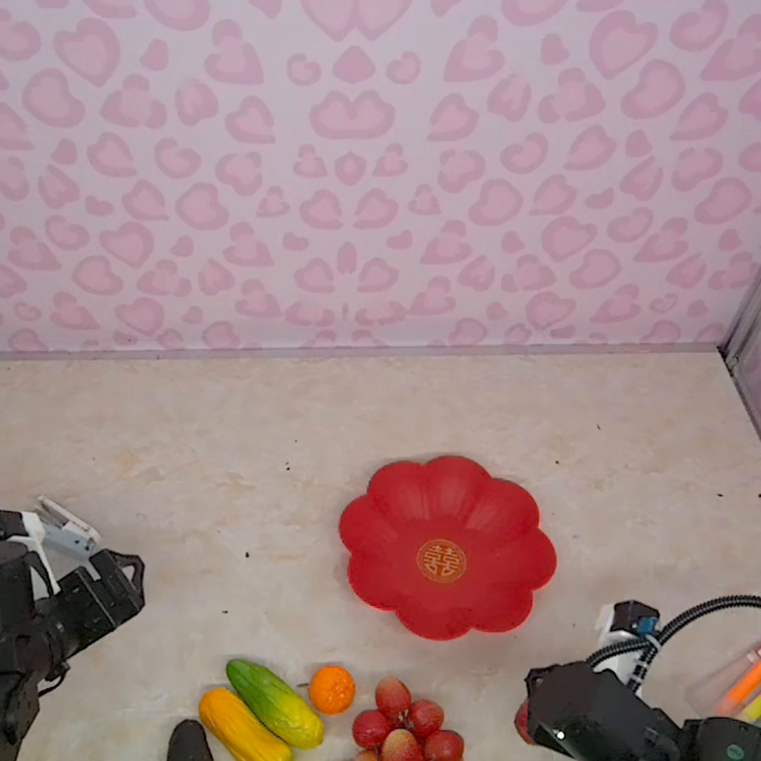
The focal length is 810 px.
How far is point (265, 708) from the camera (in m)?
0.849
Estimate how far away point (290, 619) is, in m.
0.963
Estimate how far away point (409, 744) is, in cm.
77.5
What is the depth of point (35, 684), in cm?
61.8
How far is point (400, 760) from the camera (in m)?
0.765
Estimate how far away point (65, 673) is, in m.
0.708
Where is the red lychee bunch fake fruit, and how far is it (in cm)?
(405, 760), 76.6 cm
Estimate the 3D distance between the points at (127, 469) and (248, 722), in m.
0.402
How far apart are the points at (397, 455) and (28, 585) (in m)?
0.583
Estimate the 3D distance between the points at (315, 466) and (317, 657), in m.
0.271
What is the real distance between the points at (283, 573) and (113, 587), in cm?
30.3
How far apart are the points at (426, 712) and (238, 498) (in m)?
0.384
